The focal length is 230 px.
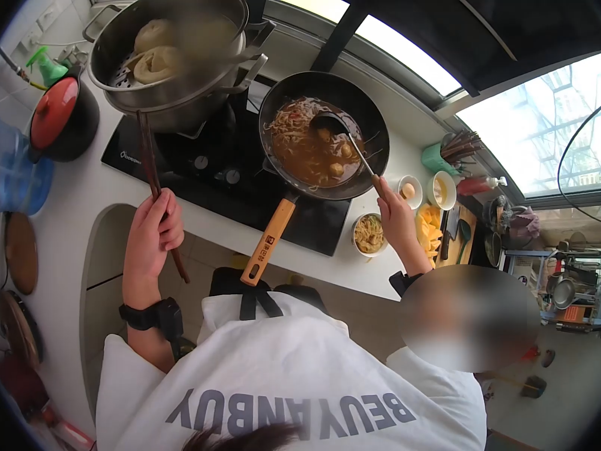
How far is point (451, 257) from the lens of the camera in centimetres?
78.4

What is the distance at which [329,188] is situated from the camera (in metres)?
0.543

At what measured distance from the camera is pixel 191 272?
1214 millimetres

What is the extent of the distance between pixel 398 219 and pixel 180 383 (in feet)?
1.414

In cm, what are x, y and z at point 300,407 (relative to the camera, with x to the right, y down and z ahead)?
(-0.1, 19.4, 18.9)

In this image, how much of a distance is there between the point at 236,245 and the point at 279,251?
115 millimetres

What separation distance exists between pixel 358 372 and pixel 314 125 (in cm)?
52.1

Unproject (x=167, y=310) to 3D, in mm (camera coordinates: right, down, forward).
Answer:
(-178, 116, 258)

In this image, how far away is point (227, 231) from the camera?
0.577 metres

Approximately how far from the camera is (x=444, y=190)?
0.741 m

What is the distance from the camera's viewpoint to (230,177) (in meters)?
0.540

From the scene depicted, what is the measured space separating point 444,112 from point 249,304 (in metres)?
0.761

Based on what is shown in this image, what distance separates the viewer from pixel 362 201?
69.2 cm

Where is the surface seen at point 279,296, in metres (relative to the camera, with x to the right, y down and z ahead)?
(-0.047, 0.158, 0.493)

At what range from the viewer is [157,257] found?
0.864 ft

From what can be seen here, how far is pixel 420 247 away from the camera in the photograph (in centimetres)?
40.3

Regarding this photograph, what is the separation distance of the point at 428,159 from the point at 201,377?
876 millimetres
